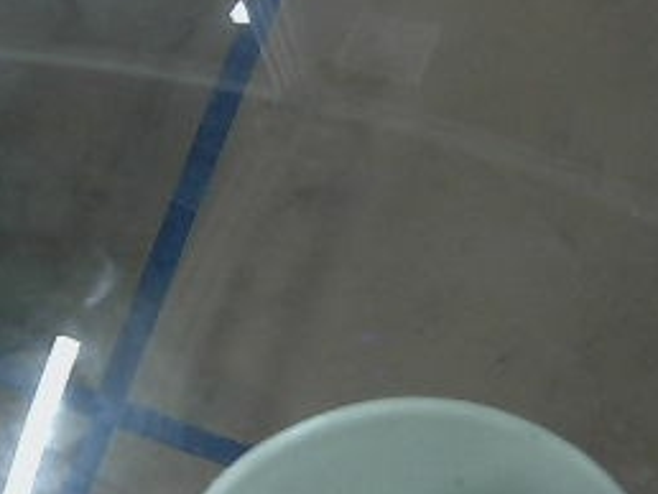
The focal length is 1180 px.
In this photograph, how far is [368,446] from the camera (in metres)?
0.149

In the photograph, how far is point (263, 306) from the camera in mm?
368

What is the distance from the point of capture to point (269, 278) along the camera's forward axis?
366 mm

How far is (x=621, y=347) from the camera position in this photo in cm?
37.5
